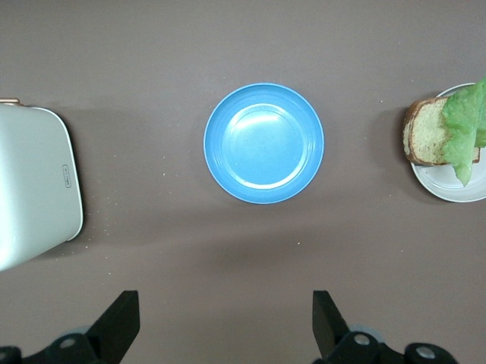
### How far ahead, along the approach direction, is the blue plate @ x=264, y=142 from the gripper fingers?
The blue plate @ x=264, y=142 lies ahead of the gripper tips, along the gripper axis, by 0.346 meters.

### In the wrist view, how should the gripper be shifted to sit in line with the cream toaster @ x=34, y=190?
The sideways and vertical offset from the gripper's axis to the cream toaster @ x=34, y=190 is 0.279 meters left and 0.034 meters up.

### If the gripper were to line up with the blue plate @ x=264, y=142, would it shift left or right?
From the hand's current position, the blue plate @ x=264, y=142 is to the right.

### would 0.5 meters of forward travel leave the gripper short of the cream toaster @ x=34, y=190
No.

